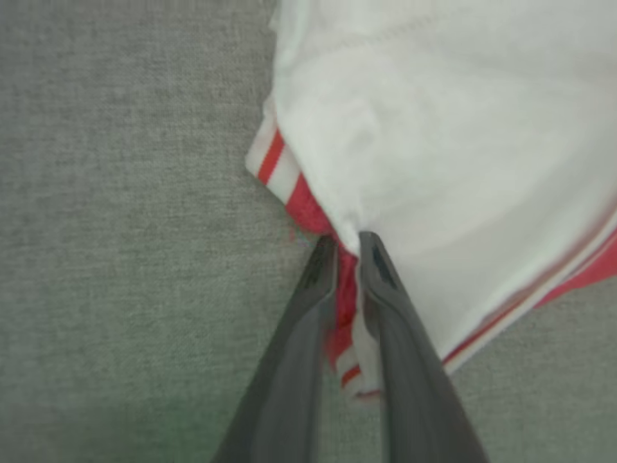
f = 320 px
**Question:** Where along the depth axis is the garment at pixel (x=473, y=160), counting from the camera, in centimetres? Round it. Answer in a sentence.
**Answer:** The camera sees the garment at pixel (x=473, y=160) at a depth of 9 centimetres.

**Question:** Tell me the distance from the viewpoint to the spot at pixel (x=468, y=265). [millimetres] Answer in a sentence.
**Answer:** The depth of the spot at pixel (x=468, y=265) is 92 millimetres.

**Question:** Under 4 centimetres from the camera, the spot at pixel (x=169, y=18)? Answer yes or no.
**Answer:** no

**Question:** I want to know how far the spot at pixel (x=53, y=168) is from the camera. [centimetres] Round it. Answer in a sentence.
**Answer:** The camera is separated from the spot at pixel (x=53, y=168) by 9 centimetres.

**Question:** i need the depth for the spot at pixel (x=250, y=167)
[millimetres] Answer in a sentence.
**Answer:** The camera is separated from the spot at pixel (x=250, y=167) by 91 millimetres.

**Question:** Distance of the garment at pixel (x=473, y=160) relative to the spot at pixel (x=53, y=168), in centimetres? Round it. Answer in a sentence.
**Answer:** The spot at pixel (x=53, y=168) and the garment at pixel (x=473, y=160) are 12 centimetres apart.

